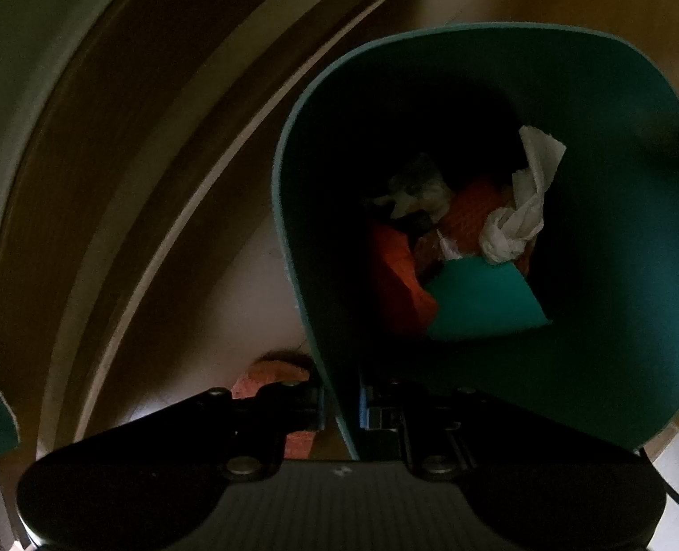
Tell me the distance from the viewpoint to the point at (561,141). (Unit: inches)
6.5

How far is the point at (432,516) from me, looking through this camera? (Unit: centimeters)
4.2

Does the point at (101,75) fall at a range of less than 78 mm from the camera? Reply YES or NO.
NO.

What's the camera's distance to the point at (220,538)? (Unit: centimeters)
3.7

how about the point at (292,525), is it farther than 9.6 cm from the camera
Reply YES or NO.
NO.

